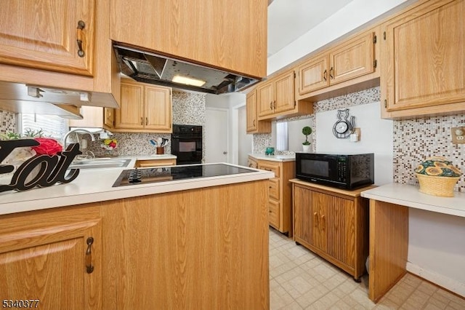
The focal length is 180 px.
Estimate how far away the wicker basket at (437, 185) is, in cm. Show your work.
Edge pixels: (416, 176), (458, 179)
Physical size ~ 29.3 cm
Size in pixels = sqrt((458 - 416)**2 + (179 - 176)**2) = 42 px
Depth = focal length * physical size / size in pixels = 180 * 29.3 / 42 = 125.6 cm
